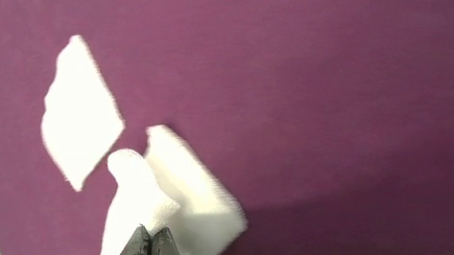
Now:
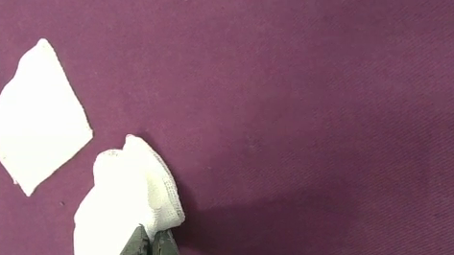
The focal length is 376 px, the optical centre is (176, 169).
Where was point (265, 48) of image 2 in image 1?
[271, 4]
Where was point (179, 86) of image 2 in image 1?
[193, 63]
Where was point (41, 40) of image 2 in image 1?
[74, 36]
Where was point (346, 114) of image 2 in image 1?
[371, 67]
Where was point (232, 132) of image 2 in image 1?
[248, 106]
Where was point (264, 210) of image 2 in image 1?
[290, 193]
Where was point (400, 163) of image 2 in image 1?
[446, 122]
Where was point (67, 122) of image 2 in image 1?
[101, 115]
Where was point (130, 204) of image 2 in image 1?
[154, 193]
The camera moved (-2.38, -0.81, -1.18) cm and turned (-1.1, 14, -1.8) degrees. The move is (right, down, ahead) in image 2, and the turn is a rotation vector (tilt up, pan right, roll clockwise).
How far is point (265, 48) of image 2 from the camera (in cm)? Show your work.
In image 1: (271, 4)
Lens distortion: small
Corrected for the turn = (271, 4) rotated by (1.1, -14, 1.8) degrees = (183, 2)
Shift in x = 183 - 265 = -82 px
Pixels from centre = 183 - 176 = 7 px
Depth = (focal length * move right - pixels from centre * move ahead) / shift = (376 * (-2.38) - 7 * (-1.18)) / (-82) = (-894.88 - (-8.26)) / (-82) = -886.62 / (-82) = 10.8 cm
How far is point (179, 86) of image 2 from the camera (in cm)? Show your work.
In image 1: (193, 63)
Lens distortion: small
Corrected for the turn = (193, 63) rotated by (1.1, -14, 1.8) degrees = (104, 52)
Shift in x = 104 - 179 = -75 px
Pixels from centre = 104 - 176 = -72 px
Depth = (focal length * move right - pixels from centre * move ahead) / shift = (376 * (-2.38) - (-72) * (-1.18)) / (-75) = (-894.88 - 84.96) / (-75) = -979.84 / (-75) = 13.1 cm
